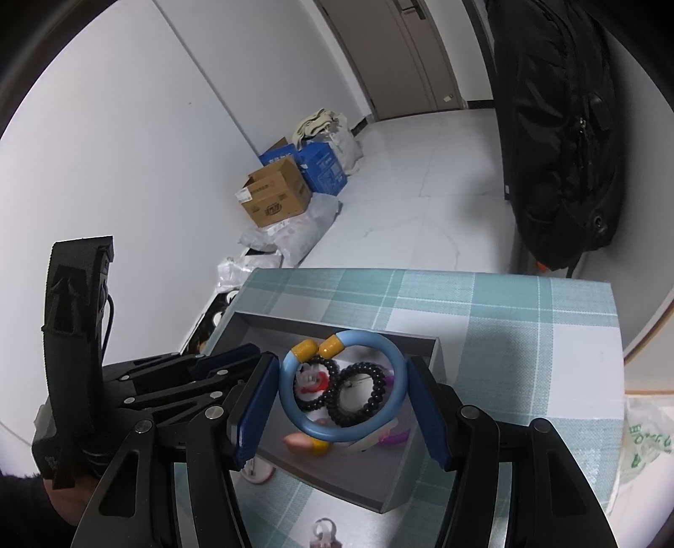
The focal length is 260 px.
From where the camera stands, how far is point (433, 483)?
128mm

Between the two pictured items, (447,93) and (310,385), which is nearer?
(310,385)

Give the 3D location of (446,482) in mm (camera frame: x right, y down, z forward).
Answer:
(67, 123, 125)

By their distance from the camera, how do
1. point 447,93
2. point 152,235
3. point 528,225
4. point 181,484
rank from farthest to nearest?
1. point 447,93
2. point 152,235
3. point 528,225
4. point 181,484

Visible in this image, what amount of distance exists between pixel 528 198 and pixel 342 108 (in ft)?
6.657

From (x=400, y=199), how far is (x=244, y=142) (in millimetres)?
830

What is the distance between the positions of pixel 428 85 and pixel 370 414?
94.05 inches

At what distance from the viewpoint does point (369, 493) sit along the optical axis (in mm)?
137

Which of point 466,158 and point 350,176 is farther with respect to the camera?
point 350,176

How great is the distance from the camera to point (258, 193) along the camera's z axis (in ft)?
3.329

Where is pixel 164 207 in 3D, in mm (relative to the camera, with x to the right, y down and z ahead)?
(-718, -344, 825)

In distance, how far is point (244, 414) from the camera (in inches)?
2.84

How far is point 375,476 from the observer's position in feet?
0.469

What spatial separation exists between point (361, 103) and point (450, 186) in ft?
5.176

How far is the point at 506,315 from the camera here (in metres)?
0.180

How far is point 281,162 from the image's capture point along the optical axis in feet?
3.435

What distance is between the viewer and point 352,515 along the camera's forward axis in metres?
0.132

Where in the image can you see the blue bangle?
(343,390)
